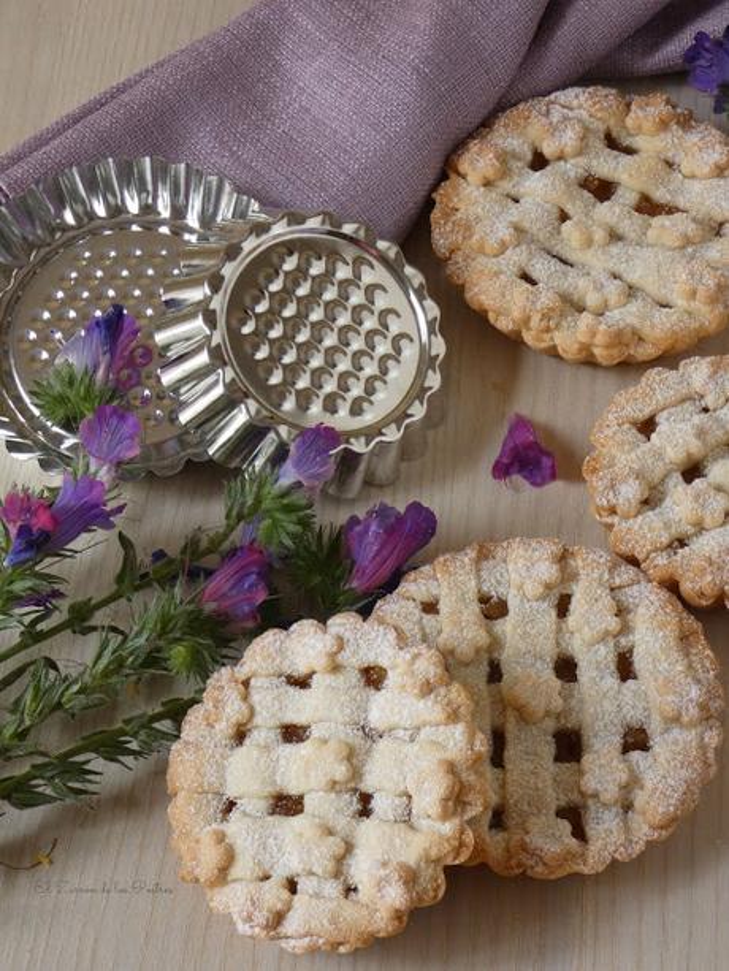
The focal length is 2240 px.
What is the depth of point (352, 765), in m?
0.568
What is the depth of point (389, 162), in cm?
66.2
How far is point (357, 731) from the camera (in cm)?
57.5
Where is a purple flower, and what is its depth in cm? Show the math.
Position in the image: (385, 542)
Edges: (349, 580), (425, 506)
Span in the image = sqrt((425 - 349)^2 + (580 - 506)^2) = 106 px
Physical span ≈ 2.9 cm
Distance from the camera = focal length * physical span / span in the image = 2240 * 2.9 / 106 = 61.3 cm
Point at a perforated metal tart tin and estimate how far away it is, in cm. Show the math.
Position in the image: (305, 346)
Edges: (168, 304), (438, 384)
Span in the image = sqrt((438 - 168)^2 + (384 - 304)^2) = 282 px
Physical span ≈ 7.9 cm
Distance from the camera = focal length * physical span / span in the image = 2240 * 7.9 / 282 = 62.8 cm
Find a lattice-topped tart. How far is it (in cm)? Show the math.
Position in the image: (571, 699)
Edges: (485, 544), (644, 845)
Span in the image = sqrt((644 - 485)^2 + (845 - 544)^2) = 340 px
Physical span ≈ 9.0 cm
Distance from the camera = focal length * physical span / span in the image = 2240 * 9.0 / 340 = 59.3 cm
